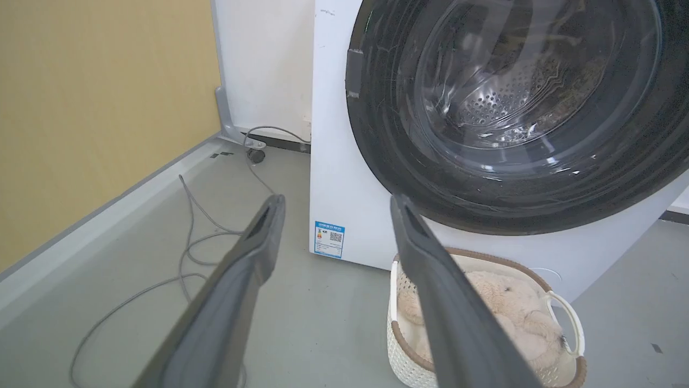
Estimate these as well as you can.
Q: Range to pixel x=544, y=214? Answer in a sentence.
A: The depth of pixel x=544, y=214 is 43.1 centimetres.
Q: Is pixel x=633, y=66 or pixel x=74, y=72 the nearer one? Answer in a sentence.
A: Of pixel x=633, y=66 and pixel x=74, y=72, the lower depth value goes to pixel x=633, y=66.
Q: Camera-to-pixel x=495, y=99 range? Answer in a sentence.
A: Relative to the camera, pixel x=495, y=99 sits at a depth of 42.2 centimetres.
Q: In this picture, how far from the camera is pixel x=119, y=107? Answer in a sentence.
A: The camera sees pixel x=119, y=107 at a depth of 66.5 centimetres.
Q: Pixel x=193, y=27 and pixel x=51, y=90: which is further from the camera? Answer in a sentence.
A: Ranking pixel x=193, y=27 and pixel x=51, y=90 by depth, the farther comes out as pixel x=193, y=27.
Q: how far is it pixel x=633, y=66 to pixel x=74, y=72
Answer in a sentence.
A: In the real scene, pixel x=633, y=66 and pixel x=74, y=72 are separated by 101.8 centimetres, point to point.
